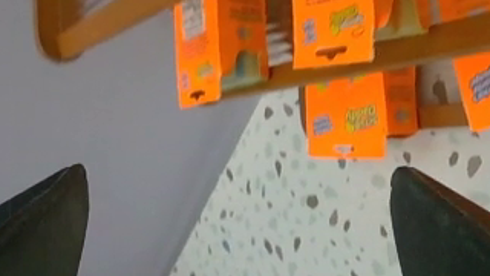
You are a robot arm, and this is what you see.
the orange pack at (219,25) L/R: left
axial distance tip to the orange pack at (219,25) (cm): 25
